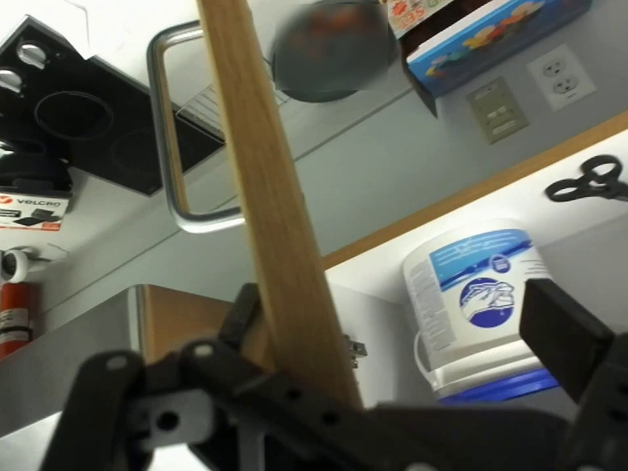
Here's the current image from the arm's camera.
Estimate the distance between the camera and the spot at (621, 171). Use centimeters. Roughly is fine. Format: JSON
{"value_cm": 52}
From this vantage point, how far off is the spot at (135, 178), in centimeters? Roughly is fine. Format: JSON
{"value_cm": 115}
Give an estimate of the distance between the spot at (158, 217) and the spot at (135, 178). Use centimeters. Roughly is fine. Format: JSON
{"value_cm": 15}
